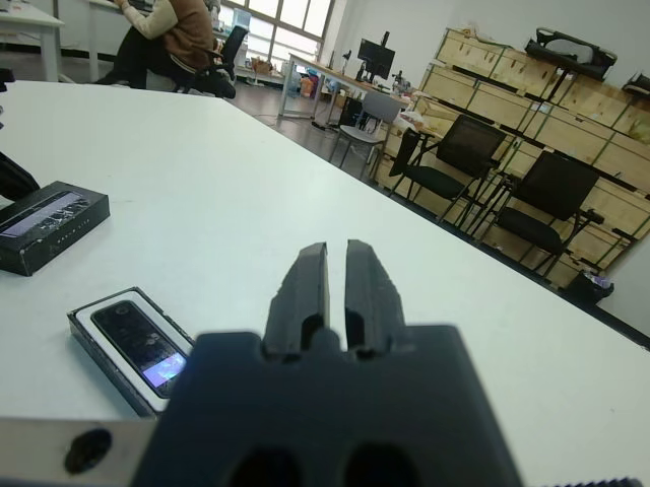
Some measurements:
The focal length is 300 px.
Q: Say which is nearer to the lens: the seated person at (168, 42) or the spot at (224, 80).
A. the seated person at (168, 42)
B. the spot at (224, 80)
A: A. the seated person at (168, 42)
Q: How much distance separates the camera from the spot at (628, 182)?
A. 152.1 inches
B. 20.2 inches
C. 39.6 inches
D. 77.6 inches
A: D. 77.6 inches
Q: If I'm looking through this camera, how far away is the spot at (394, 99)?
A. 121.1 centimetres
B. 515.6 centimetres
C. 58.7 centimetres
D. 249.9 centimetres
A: D. 249.9 centimetres
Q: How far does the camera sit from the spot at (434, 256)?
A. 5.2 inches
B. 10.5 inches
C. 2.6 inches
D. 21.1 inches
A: D. 21.1 inches
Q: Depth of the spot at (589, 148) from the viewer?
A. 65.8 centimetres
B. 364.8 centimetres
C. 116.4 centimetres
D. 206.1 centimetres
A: D. 206.1 centimetres
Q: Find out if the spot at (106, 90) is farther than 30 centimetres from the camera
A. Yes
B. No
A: A. Yes
